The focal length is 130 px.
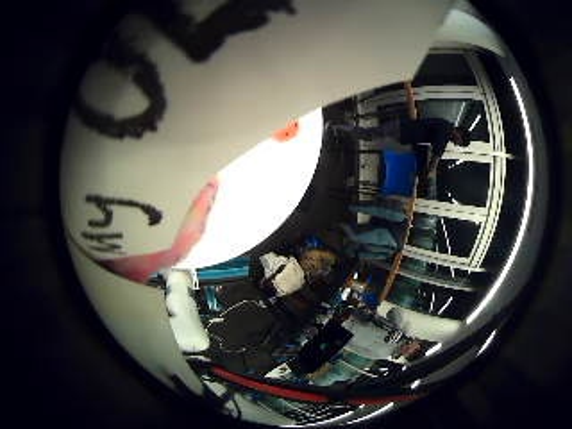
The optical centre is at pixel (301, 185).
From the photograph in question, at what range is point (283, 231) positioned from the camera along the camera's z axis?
142.3 cm

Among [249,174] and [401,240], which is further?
[401,240]

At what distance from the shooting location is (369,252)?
1258 millimetres

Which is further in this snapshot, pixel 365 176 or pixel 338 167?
pixel 365 176

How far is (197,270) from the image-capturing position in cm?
35.5

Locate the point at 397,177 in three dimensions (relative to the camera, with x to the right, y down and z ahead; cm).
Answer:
(94.3, -3.6, 115.8)

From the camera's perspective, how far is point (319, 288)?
1.364m

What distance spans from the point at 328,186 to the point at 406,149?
152.4cm

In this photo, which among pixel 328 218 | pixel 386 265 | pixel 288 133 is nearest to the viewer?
pixel 288 133

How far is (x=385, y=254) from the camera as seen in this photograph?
116.8 centimetres

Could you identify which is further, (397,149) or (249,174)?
(397,149)

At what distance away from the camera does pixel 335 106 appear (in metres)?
1.868

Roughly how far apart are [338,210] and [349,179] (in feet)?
1.841

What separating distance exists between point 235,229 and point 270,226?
0.451 feet

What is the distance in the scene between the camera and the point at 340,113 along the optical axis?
1.968m

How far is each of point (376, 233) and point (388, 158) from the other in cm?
76.4

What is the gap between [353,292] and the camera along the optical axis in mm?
1089

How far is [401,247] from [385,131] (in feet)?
4.007

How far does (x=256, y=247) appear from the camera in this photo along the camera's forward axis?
1.218 m

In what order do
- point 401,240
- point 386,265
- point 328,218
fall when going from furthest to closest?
point 386,265, point 328,218, point 401,240

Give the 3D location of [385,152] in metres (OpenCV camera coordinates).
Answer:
(0.857, -0.298, 1.241)

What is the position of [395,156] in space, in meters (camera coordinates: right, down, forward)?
(0.941, -0.254, 1.171)

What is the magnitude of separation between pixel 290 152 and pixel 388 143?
7.386ft
